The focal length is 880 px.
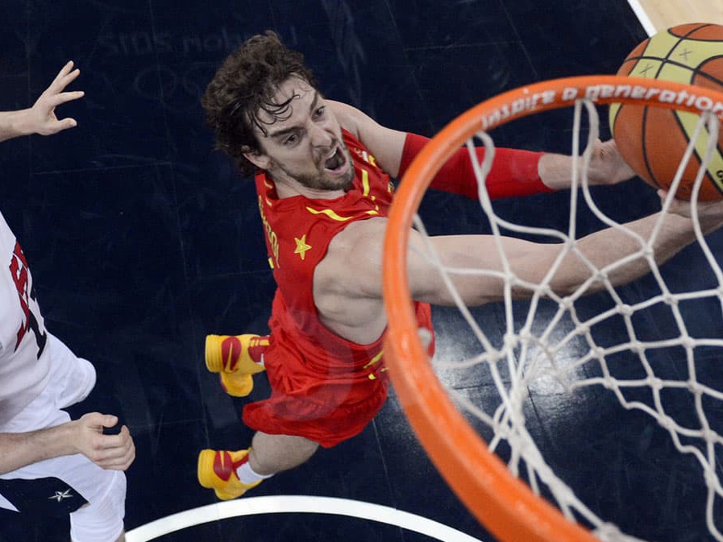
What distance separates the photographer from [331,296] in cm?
270

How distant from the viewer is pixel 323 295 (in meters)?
2.72

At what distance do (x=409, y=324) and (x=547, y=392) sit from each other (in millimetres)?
2347

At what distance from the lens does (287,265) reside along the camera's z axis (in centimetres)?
273

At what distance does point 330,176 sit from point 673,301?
3.48 ft

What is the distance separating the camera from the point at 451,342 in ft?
12.9

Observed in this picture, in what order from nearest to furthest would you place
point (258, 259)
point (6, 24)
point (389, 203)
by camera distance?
point (389, 203)
point (258, 259)
point (6, 24)

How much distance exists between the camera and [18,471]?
2.83 meters

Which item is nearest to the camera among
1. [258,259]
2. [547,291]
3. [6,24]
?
[547,291]

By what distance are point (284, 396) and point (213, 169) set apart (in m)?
1.68

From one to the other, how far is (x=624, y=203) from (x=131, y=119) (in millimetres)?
2545

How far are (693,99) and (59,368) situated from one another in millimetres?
2286

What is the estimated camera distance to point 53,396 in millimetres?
3066

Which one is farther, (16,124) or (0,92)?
(0,92)

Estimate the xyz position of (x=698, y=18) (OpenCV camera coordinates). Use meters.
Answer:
(2.02, -1.52, 5.36)

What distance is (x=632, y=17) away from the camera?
5311mm

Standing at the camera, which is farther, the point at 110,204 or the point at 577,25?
the point at 577,25

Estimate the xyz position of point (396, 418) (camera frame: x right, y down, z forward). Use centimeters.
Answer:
(15, 62, 374)

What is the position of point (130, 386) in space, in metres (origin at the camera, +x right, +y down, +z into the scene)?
(-0.98, 0.49, 3.74)

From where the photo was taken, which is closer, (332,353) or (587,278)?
(587,278)

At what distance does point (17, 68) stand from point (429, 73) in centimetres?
226

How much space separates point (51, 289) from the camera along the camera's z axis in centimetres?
398

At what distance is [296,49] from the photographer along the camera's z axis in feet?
16.2
